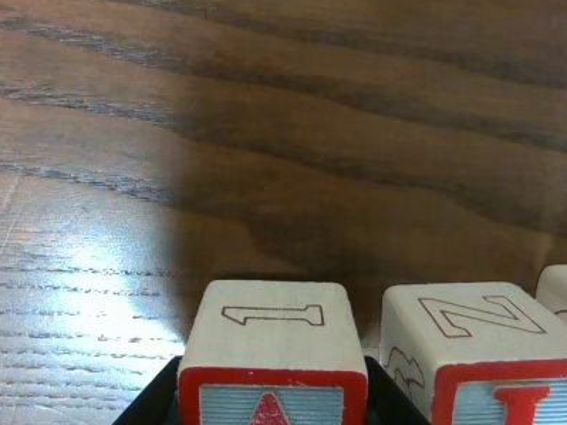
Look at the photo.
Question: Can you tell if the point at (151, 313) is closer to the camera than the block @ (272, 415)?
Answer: Nope.

